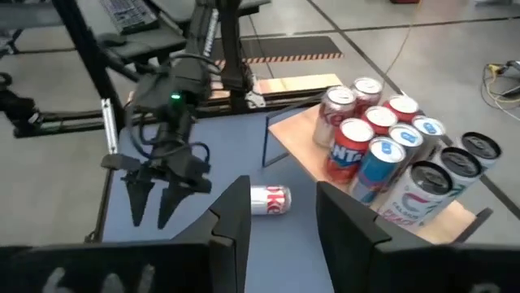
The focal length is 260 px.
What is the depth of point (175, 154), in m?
0.413
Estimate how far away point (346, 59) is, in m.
2.639
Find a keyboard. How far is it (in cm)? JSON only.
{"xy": [132, 16], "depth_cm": 105.9}
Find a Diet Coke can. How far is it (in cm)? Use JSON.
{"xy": [338, 100], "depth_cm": 49.7}
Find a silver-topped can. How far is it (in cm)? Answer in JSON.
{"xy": [367, 88], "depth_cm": 52.5}
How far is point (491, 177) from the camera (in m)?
1.720
